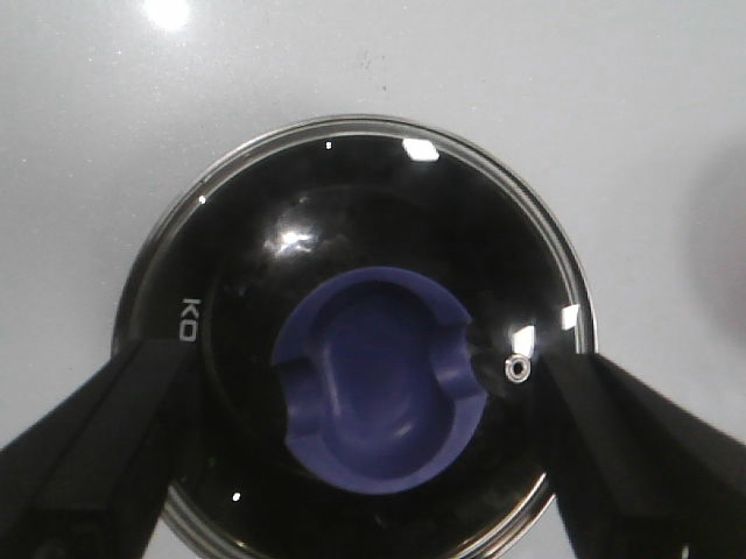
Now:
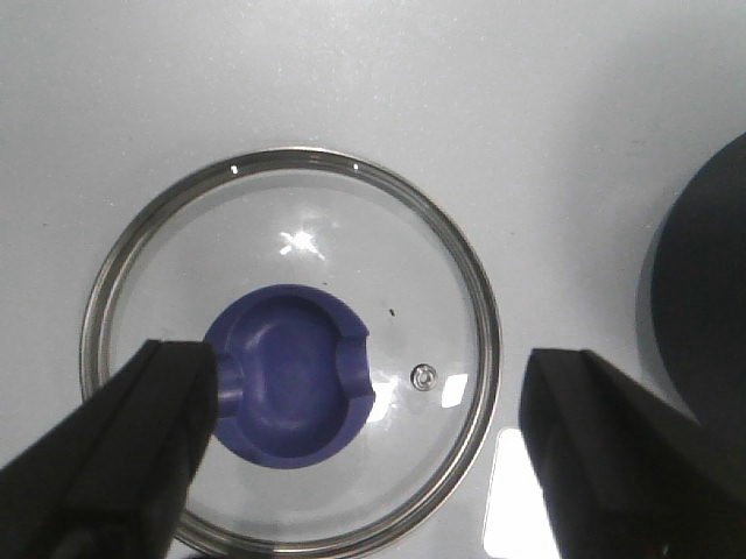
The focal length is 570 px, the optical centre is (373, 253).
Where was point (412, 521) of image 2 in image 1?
out of view
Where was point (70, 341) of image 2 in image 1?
out of view
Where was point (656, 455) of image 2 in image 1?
on the gripper
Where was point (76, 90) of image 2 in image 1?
out of view
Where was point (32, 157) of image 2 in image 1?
out of view
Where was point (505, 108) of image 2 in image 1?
[21, 249]
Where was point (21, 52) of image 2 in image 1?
out of view
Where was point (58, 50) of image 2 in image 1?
out of view
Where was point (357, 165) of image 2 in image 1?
out of view
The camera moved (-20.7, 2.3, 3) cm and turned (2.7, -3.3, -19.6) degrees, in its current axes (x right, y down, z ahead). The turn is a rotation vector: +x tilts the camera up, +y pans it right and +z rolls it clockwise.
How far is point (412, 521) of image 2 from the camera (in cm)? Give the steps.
In image 1: out of view, so can't triangulate
Estimated depth ~ 24.3 cm
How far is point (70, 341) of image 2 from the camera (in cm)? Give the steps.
In image 1: out of view, so can't triangulate
Estimated depth ~ 24.5 cm
